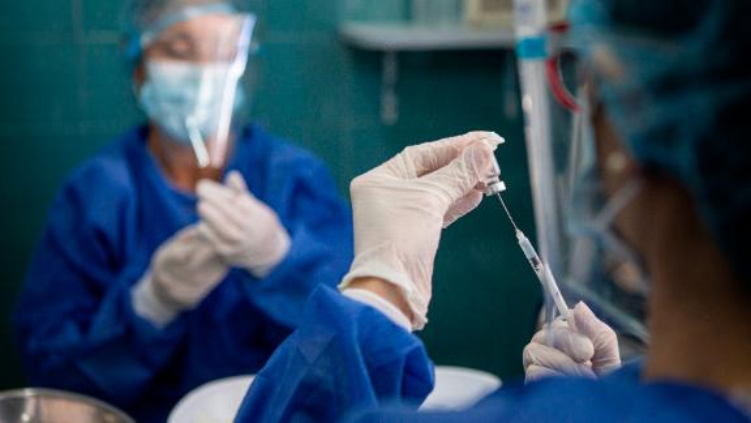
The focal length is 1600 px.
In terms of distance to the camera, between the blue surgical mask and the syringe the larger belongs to the blue surgical mask.
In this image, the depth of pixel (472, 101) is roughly 2.68 metres.
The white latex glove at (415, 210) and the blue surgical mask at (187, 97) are 0.83 metres apart.
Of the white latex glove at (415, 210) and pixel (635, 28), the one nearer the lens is pixel (635, 28).
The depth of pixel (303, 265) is 2.07 metres.
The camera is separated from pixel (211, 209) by 2.02 metres.
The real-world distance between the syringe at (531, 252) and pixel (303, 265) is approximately 0.76 metres.
